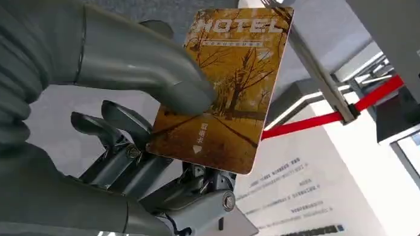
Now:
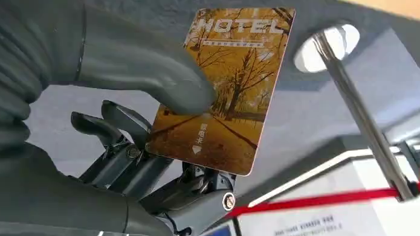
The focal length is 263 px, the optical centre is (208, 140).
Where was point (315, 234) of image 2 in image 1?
[286, 177]
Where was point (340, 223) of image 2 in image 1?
[306, 162]
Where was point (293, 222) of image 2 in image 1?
[265, 171]
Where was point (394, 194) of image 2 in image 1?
[339, 118]
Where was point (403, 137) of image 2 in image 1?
[352, 75]
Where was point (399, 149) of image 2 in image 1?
[349, 86]
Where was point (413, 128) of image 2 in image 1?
[359, 64]
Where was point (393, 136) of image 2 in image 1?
[342, 74]
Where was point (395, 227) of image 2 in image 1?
[352, 156]
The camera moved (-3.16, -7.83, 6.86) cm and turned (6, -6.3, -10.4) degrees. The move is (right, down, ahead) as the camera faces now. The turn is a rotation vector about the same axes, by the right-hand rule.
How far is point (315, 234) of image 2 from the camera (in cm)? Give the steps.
Match in image 1: (286, 177)
Lens distortion: small
Corrected for the turn = (286, 177) rotated by (-6, 6.3, 10.4) degrees = (310, 225)
Disparity in y = 225 − 234 = -9 px, too small to triangulate
Estimated depth ≈ 248.6 cm
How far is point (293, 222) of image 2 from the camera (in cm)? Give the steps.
Match in image 1: (265, 171)
Lens distortion: small
Corrected for the turn = (265, 171) rotated by (-6, 6.3, 10.4) degrees = (288, 214)
Disparity in y = 214 − 222 = -8 px, too small to triangulate
Estimated depth ≈ 265.3 cm
